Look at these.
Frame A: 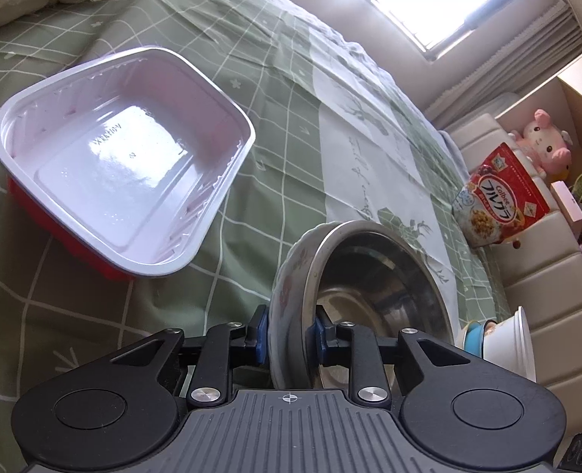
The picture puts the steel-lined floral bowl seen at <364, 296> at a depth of 196 millimetres.
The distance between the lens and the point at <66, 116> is 113 millimetres.
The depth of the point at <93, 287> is 109 millimetres.
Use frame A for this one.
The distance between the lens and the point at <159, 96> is 191 millimetres.
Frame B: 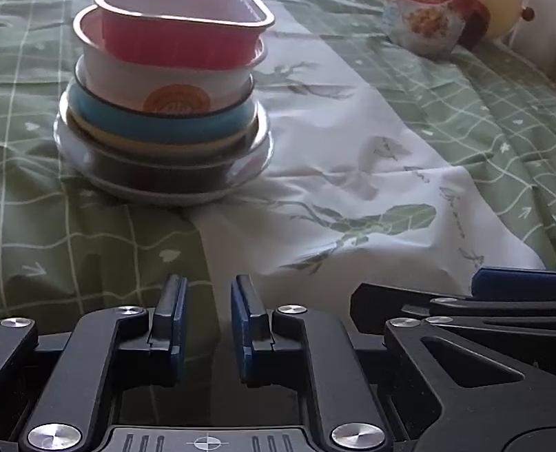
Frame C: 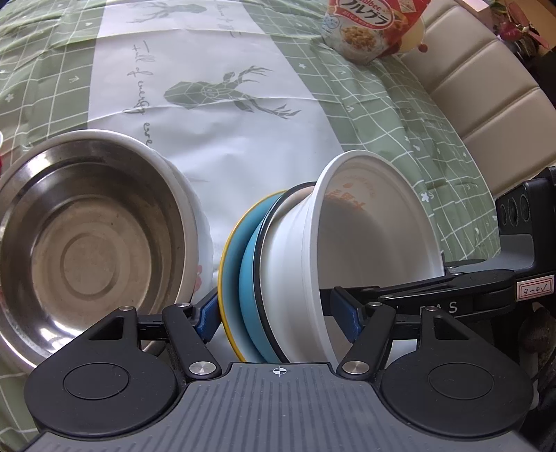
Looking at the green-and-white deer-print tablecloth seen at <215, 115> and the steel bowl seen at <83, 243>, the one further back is the green-and-white deer-print tablecloth.
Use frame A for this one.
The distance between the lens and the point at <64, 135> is 117 millimetres.
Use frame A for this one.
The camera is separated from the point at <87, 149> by 133 millimetres.
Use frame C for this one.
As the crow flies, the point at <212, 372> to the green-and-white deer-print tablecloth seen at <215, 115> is 266 millimetres.
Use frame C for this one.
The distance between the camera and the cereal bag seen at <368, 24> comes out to 416 millimetres.
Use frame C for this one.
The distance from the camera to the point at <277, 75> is 335 millimetres.
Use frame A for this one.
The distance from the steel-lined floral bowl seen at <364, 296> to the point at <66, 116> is 229 millimetres.
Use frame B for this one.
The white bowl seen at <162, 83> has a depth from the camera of 325 millimetres.
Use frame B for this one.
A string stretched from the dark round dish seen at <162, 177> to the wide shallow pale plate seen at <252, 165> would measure 76 millimetres.
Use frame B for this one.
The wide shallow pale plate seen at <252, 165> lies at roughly 405 millimetres from the camera.
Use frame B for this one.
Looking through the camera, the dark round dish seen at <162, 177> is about 363 millimetres away.
